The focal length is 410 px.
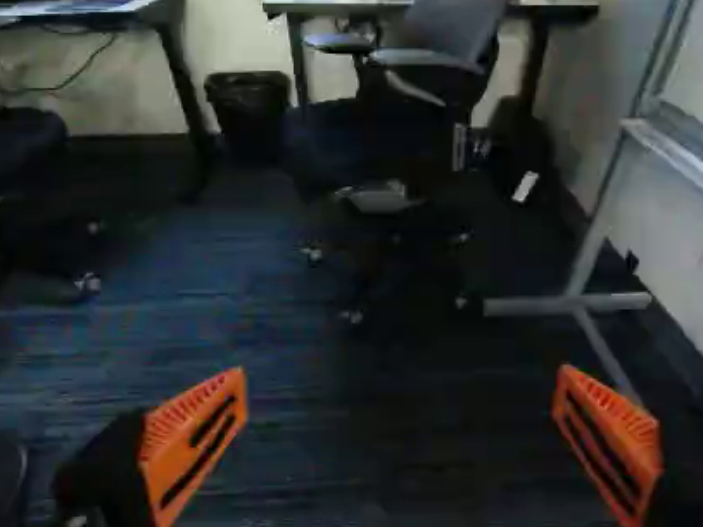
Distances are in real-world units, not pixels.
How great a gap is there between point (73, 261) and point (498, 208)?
5.628ft

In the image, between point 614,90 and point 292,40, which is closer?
point 614,90

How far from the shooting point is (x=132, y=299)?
146.4 centimetres

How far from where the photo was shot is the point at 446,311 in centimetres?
133.6

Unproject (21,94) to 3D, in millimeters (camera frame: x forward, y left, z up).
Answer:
(2274, 1661, 854)

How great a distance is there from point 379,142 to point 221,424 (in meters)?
1.045

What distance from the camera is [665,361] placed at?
1.113 meters

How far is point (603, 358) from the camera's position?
3.513ft

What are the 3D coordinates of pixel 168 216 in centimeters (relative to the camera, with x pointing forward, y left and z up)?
(186.3, 77.7, 19.6)

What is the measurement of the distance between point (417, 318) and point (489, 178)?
1075 mm

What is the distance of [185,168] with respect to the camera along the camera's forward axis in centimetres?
221.4

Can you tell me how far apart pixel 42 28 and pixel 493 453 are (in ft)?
8.451

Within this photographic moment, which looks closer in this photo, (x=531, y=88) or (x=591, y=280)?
(x=591, y=280)

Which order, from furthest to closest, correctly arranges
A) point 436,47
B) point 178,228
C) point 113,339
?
point 178,228
point 113,339
point 436,47

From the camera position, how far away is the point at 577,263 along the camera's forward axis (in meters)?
1.126

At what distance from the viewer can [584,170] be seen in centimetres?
164.5

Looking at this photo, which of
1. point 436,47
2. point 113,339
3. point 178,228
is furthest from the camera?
point 178,228

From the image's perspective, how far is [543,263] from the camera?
151.7 centimetres

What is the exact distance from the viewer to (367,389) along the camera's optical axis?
3.694 ft

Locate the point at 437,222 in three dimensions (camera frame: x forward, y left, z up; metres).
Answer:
(1.724, -0.368, 0.174)

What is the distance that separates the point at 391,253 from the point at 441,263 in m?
0.197

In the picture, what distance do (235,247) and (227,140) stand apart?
75.3cm

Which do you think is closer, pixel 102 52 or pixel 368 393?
pixel 368 393
